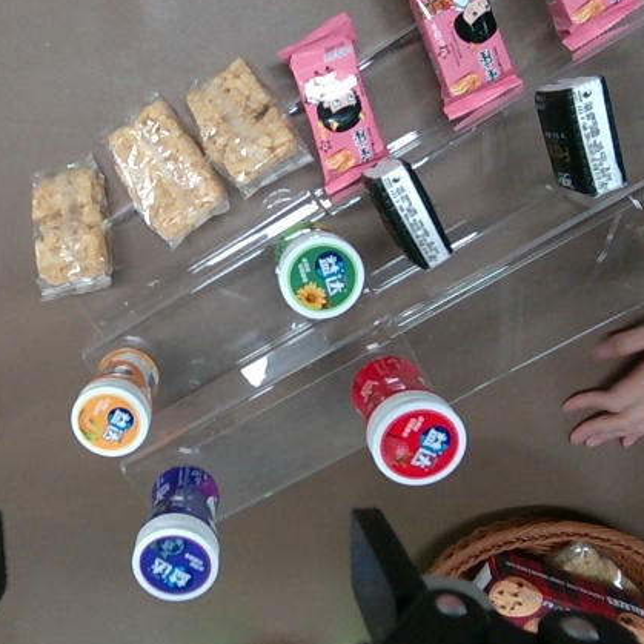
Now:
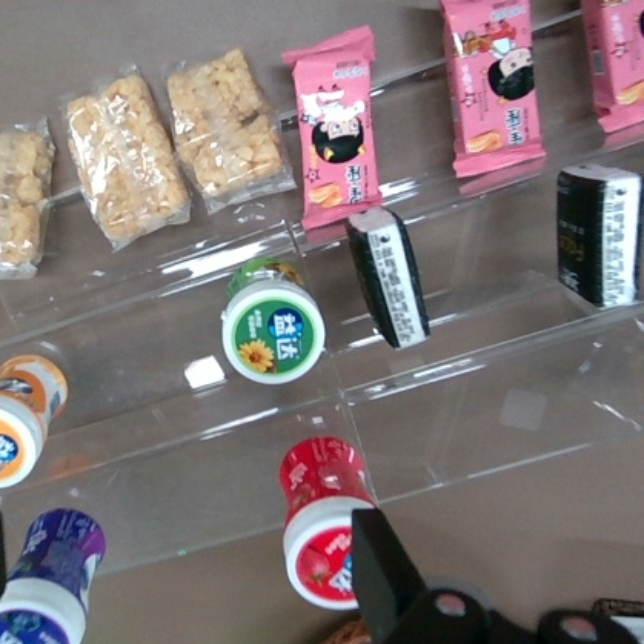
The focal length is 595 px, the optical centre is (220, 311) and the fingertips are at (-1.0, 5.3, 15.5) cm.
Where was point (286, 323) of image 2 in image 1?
[330, 264]
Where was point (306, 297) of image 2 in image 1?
[341, 240]
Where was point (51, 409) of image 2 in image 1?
[150, 387]
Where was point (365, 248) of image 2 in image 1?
[381, 191]
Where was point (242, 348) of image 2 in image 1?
[298, 292]
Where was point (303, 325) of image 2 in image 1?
[344, 262]
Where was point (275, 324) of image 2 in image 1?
[321, 266]
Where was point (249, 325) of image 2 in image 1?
[300, 272]
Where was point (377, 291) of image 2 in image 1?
[399, 224]
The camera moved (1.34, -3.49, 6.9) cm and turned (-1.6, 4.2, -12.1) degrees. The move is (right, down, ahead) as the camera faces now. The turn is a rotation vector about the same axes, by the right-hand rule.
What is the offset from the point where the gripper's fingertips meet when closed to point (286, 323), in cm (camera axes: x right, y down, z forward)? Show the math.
In image 1: (330, 264)
Lens distortion: small
With the camera's turn undone = (330, 264) rotated by (1.6, -4.2, 12.1) degrees = (295, 267)
Parallax in y = 267 - 323 = -56 px
Pixels from centre = 267 - 311 = -44 px
Depth = (focal length × move down - pixels from centre × move ahead) / parallax = (595 × (-3.49) - (-44) × 6.9) / (-56) = (-2076.55 - (-303.6)) / (-56) = -1772.95 / (-56) = 31.7 cm
Right of the camera = (x - centre x) × depth / focal length = (286 - 220) × 31.7 / 595 = 3.5 cm
Down from the camera = (y - centre y) × depth / focal length = (323 - 311) × 31.7 / 595 = 0.6 cm
From the fingertips = (right, down, depth) - fingertips = (3.5, 0.6, 31.7) - (-1.0, 5.3, 15.5) = (4.5, -4.7, 16.2) cm
Between the fingers? no
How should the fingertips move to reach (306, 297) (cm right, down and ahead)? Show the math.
In image 1: (341, 240)
Lens distortion: small
With the camera's turn undone = (341, 240) rotated by (1.6, -4.2, 12.1) degrees = (311, 246)
Parallax in y = 246 - 297 = -51 px
Pixels from centre = 246 - 311 = -65 px
Depth = (focal length × move down - pixels from centre × move ahead) / parallax = (595 × (-3.49) - (-65) × 6.9) / (-51) = (-2076.55 - (-448.5)) / (-51) = -1628.05 / (-51) = 31.9 cm
Right of the camera = (x - centre x) × depth / focal length = (306 - 220) × 31.9 / 595 = 4.6 cm
Down from the camera = (y - centre y) × depth / focal length = (297 - 311) × 31.9 / 595 = -0.8 cm
From the fingertips = (right, down, depth) - fingertips = (4.6, -0.8, 31.9) - (-1.0, 5.3, 15.5) = (5.6, -6.1, 16.4) cm
Between the fingers? no
